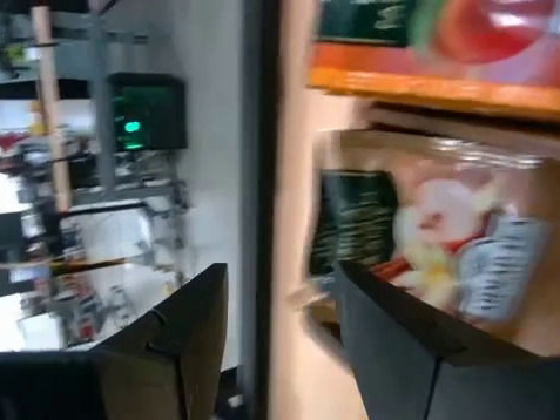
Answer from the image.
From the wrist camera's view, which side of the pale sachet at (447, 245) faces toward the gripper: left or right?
left

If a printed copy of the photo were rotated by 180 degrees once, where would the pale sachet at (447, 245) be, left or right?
left

